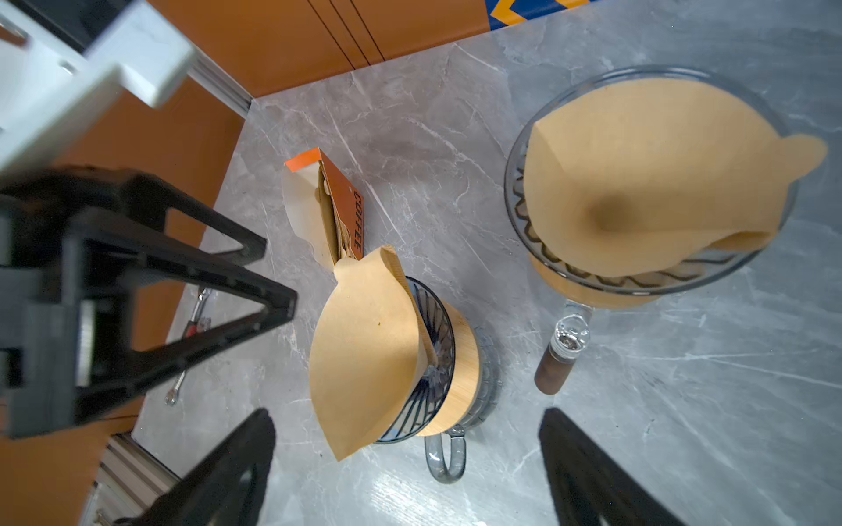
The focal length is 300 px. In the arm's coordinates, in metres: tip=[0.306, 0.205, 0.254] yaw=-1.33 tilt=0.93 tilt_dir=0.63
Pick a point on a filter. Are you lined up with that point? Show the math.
Filter: pixel (637, 182)
Where the gripper would land, going straight down: (515, 389)
Error right in the picture ≈ 0.104 m
Error up in the picture ≈ 0.112 m
Picture right, in the arm's axes = (cos(yaw), sin(yaw)) = (cos(-1.33), sin(-1.33)) = (0.238, -0.971)
Picture up, in the arm's axes = (-sin(yaw), cos(yaw)) = (0.971, 0.238)
Move = error right × picture right + error up × picture up = 0.104 × (0.238, -0.971) + 0.112 × (0.971, 0.238) = (0.134, -0.074) m
New position = tip + move = (0.306, 0.205) + (0.134, -0.074) = (0.440, 0.131) m
Length of the move = √(0.134² + (-0.074)²) = 0.153 m
Lined up (within 0.02 m)? 0.153 ≥ 0.02, so no
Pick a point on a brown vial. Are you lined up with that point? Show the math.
Brown vial: pixel (558, 364)
Where the gripper would land, going straight down: (515, 389)
Error right in the picture ≈ 0.044 m
Error up in the picture ≈ 0.019 m
Picture right, in the arm's axes = (cos(yaw), sin(yaw)) = (cos(-1.33), sin(-1.33)) = (0.238, -0.971)
Picture up, in the arm's axes = (-sin(yaw), cos(yaw)) = (0.971, 0.238)
Move = error right × picture right + error up × picture up = 0.044 × (0.238, -0.971) + 0.019 × (0.971, 0.238) = (0.029, -0.038) m
New position = tip + move = (0.306, 0.205) + (0.029, -0.038) = (0.335, 0.167) m
Length of the move = √(0.029² + (-0.038)²) = 0.048 m
Lined up (within 0.02 m)? 0.048 ≥ 0.02, so no
